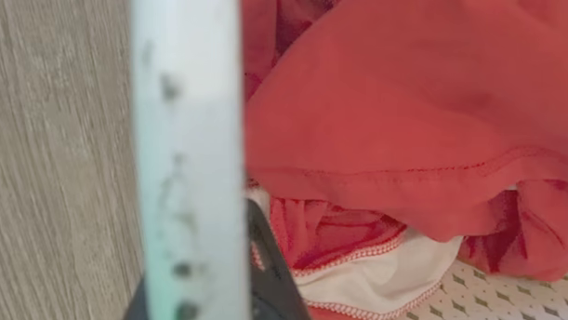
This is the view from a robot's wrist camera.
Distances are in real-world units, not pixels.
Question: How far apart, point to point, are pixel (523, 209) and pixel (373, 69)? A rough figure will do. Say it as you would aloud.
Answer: Ten centimetres.

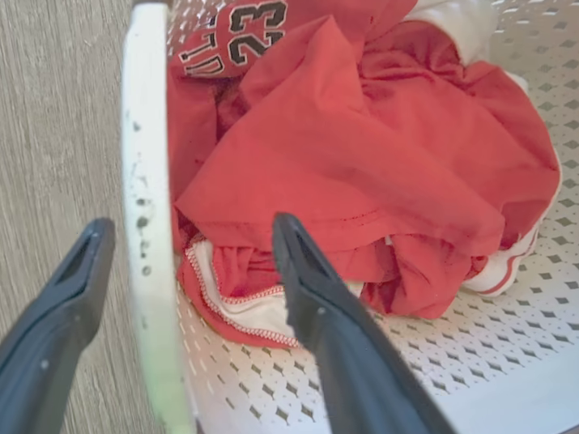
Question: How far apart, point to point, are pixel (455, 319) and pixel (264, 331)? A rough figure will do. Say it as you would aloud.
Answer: Twelve centimetres.

